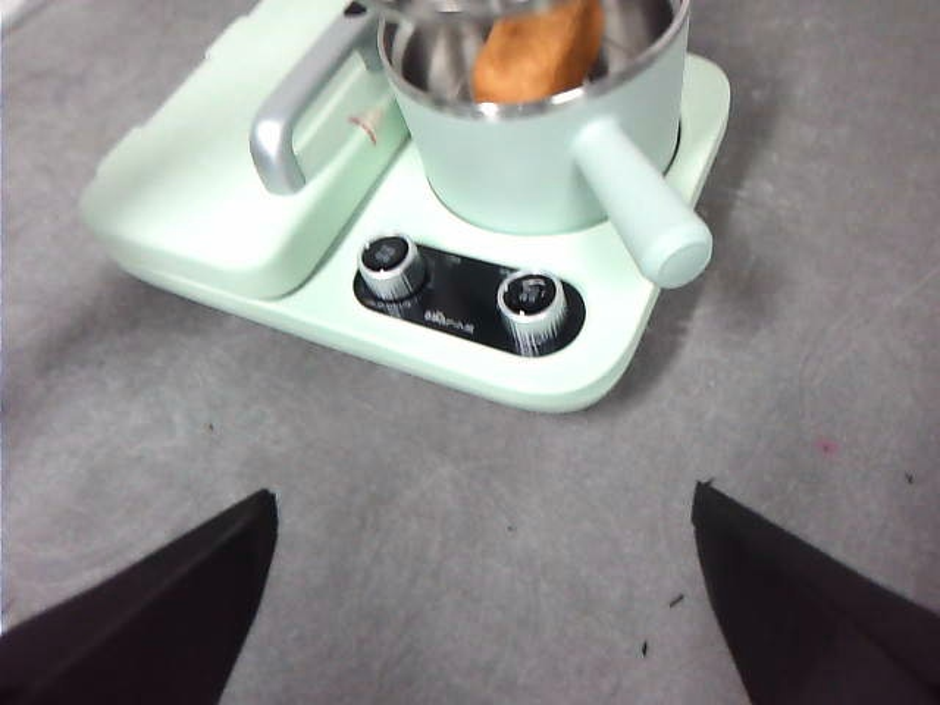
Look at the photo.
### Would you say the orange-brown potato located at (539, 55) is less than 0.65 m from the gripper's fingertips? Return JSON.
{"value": true}

